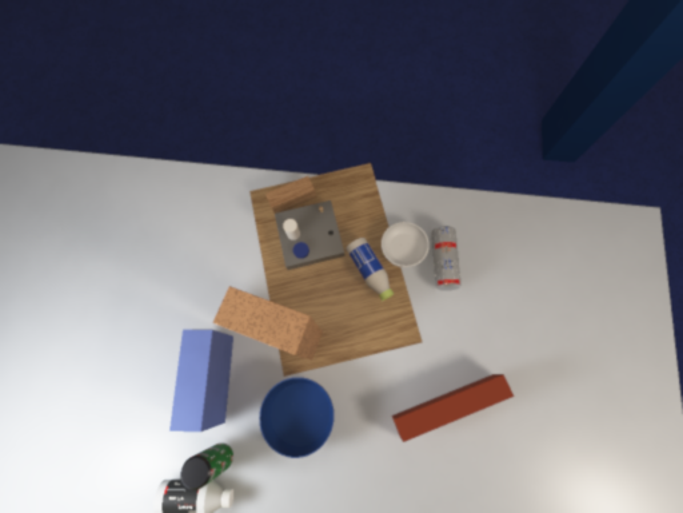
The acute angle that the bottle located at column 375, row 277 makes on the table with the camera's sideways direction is 61 deg.
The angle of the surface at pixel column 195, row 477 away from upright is 90 deg.
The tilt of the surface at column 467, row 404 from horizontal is 0 deg.
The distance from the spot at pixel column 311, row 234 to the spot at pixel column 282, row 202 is 10.0cm.
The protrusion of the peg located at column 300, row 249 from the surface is 1.0cm.
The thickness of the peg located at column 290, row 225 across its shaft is 2.9cm.
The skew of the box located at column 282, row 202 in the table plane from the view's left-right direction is 24 deg.
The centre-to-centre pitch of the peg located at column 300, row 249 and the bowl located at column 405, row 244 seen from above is 23.0cm.
